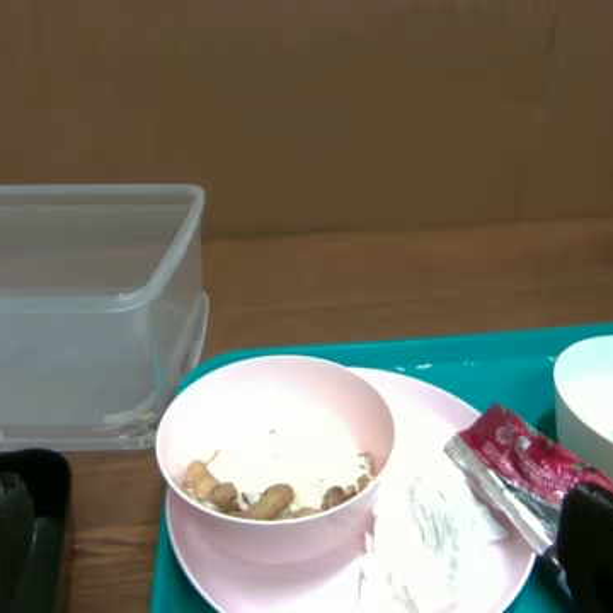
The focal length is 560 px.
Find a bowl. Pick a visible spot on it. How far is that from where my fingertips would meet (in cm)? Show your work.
Where the fingertips would meet: at (291, 504), depth ≈ 9.5 cm
Bowl: at (298, 394), depth ≈ 33.4 cm
Ahead = object depth − fingertip depth = 33.4 − 9.5 = 23.9 cm
Right of the fingertips ≈ 0.2 cm
Down from the fingertips ≈ 1.8 cm
Distance = √(ahead² + right² + down²) = √(23.9² + 0.2² + 1.8²) = 24.0 cm
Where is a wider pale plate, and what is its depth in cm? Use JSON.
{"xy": [240, 586], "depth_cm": 25.2}
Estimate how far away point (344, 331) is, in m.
0.448
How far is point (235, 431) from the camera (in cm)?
32.7
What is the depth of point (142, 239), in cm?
45.3
